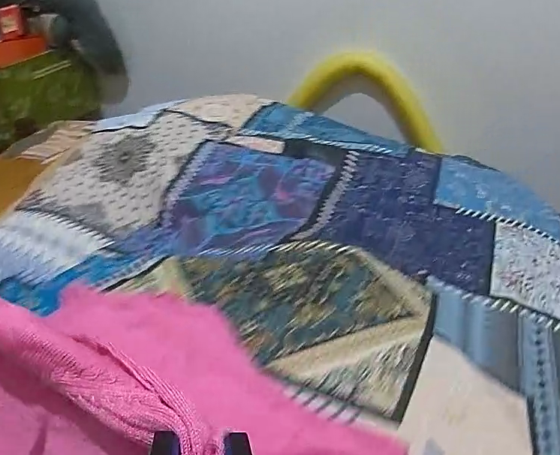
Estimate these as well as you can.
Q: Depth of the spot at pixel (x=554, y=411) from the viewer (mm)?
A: 284 mm.
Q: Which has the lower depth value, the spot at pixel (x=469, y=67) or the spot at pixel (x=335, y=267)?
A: the spot at pixel (x=335, y=267)
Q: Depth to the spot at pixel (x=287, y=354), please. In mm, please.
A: The depth is 302 mm.
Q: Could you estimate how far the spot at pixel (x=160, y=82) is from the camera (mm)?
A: I'd estimate 1595 mm.
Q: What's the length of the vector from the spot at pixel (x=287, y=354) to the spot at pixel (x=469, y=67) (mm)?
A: About 1184 mm apart.
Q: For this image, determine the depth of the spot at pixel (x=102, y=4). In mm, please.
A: Looks like 1489 mm.
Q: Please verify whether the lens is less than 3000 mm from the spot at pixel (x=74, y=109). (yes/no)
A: Yes.
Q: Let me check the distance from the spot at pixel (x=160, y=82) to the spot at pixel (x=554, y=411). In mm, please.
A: 1592 mm or so.
